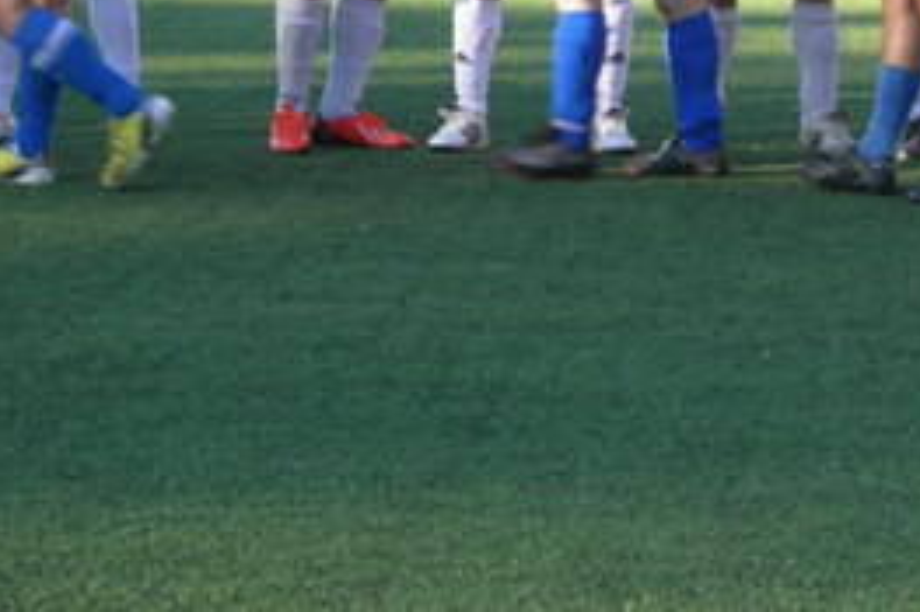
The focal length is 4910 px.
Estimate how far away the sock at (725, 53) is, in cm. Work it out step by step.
Endpoints: (713, 8), (722, 98)
True size ≈ 24.0 cm
Apparent size = √((722 − 713)² + (98 − 8)²) = 90 px
Distance = focal length × true size / apparent size = 4910 × 24.0 / 90 = 1309.3 cm
